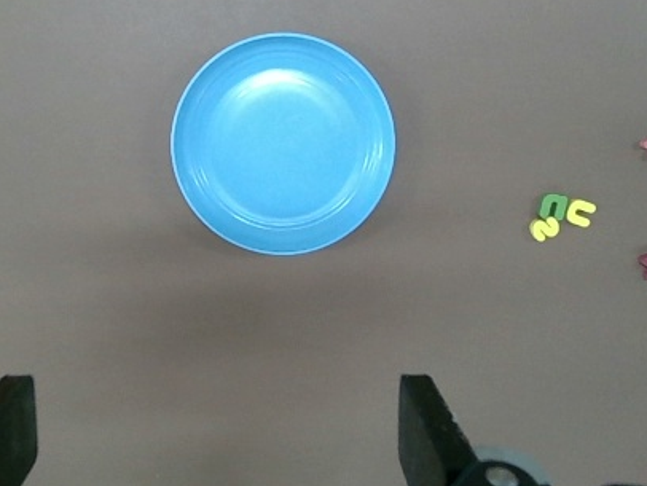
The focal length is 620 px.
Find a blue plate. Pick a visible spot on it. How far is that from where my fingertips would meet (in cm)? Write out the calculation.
Where the fingertips would meet: at (219, 388), depth ~ 16.4 cm
Blue plate: at (282, 128), depth ~ 56.4 cm
Forward = object depth - fingertip depth = 56.4 - 16.4 = 40.0 cm
Right of the fingertips ~ 3.3 cm
Down from the fingertips ~ -8.7 cm
Straight-line distance = sqrt(forward**2 + right**2 + down**2) = sqrt(40.0**2 + 3.3**2 + (-8.7)**2) = 41.1 cm
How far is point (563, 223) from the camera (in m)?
0.580
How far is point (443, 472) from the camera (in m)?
0.114
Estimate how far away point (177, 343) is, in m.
0.593
